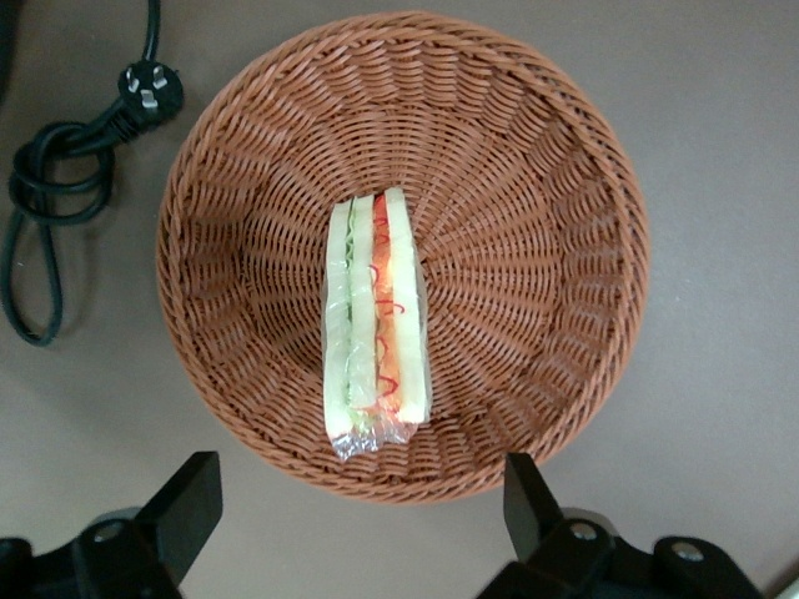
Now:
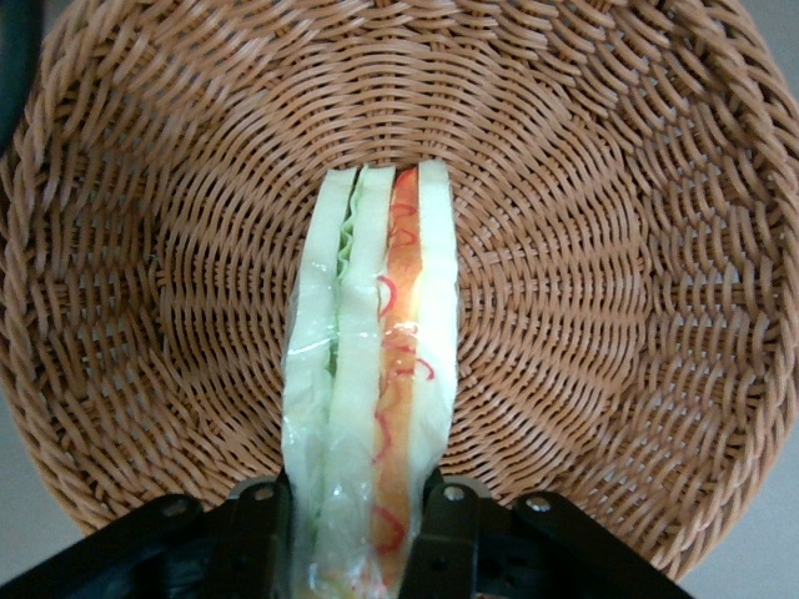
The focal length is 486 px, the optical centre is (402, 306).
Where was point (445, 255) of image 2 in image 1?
[405, 245]
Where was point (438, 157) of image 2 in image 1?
[402, 182]
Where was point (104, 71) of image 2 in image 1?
[202, 176]
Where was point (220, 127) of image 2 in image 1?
[268, 188]
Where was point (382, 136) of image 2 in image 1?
[365, 175]
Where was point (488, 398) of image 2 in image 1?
[463, 327]
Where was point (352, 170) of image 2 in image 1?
[349, 201]
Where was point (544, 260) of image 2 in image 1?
[481, 233]
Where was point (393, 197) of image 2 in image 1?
[374, 214]
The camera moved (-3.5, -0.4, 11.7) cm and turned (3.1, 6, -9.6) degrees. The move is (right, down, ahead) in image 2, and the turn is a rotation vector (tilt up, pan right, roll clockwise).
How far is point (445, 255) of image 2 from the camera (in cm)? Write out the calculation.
Match in image 1: (405, 245)
Lens distortion: small
Corrected for the turn = (405, 245) rotated by (-3.1, -6, 9.6) degrees = (362, 268)
Shift in x = 362 - 445 = -83 px
Pixels from centre = 362 - 402 = -40 px
Depth = (focal length * move right - pixels from centre * move ahead) / shift = (486 * (-3.5) - (-40) * 11.7) / (-83) = (-1701 - (-468)) / (-83) = -1233 / (-83) = 14.9 cm
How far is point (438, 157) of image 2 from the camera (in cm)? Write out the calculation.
Match in image 1: (402, 182)
Lens distortion: small
Corrected for the turn = (402, 182) rotated by (-3.1, -6, 9.6) degrees = (370, 207)
Shift in x = 370 - 438 = -68 px
Pixels from centre = 370 - 402 = -32 px
Depth = (focal length * move right - pixels from centre * move ahead) / shift = (486 * (-3.5) - (-32) * 11.7) / (-68) = (-1701 - (-374.4)) / (-68) = -1326.6 / (-68) = 19.5 cm
